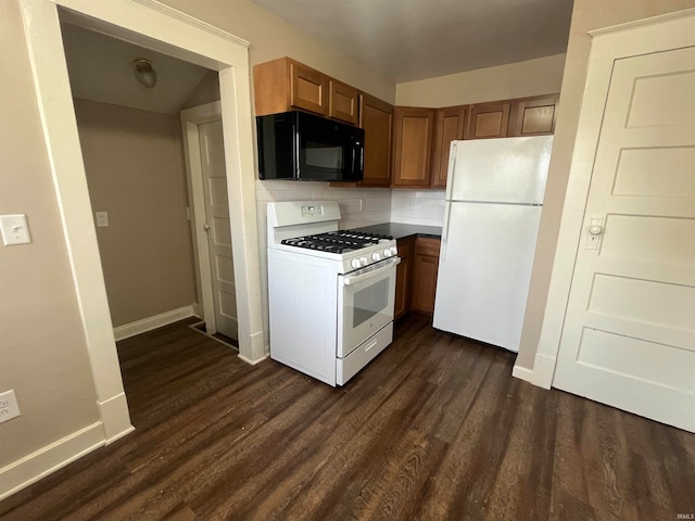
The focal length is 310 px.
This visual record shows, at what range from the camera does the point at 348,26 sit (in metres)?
2.26

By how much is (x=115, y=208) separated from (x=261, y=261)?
1429 millimetres

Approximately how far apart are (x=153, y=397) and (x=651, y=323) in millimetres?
3077

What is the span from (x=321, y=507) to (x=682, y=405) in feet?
6.91

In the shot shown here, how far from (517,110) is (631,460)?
2.59 metres

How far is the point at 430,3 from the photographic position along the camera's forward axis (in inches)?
77.2

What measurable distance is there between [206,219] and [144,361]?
1284 millimetres

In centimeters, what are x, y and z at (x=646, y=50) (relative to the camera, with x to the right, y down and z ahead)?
(156, -109, 160)

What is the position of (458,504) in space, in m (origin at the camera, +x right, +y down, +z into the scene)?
(0.49, 1.07, 1.35)

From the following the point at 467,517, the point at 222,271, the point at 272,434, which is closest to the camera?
the point at 467,517

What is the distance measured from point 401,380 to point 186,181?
2.64m

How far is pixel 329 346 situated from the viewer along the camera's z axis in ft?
6.76

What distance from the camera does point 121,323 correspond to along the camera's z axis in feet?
9.05

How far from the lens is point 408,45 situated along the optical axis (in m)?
2.56

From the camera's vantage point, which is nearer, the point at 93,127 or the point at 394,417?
the point at 394,417

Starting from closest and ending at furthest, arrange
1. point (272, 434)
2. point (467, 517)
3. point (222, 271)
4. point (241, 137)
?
point (467, 517), point (272, 434), point (241, 137), point (222, 271)

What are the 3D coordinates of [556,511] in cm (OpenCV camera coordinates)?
(90, 108, 132)

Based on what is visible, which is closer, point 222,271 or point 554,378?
point 554,378

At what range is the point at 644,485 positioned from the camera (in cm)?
145

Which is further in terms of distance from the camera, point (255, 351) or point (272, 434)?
point (255, 351)

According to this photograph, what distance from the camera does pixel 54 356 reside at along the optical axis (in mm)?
1427

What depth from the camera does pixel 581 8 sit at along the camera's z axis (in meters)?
1.72

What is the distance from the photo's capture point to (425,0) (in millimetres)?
1924
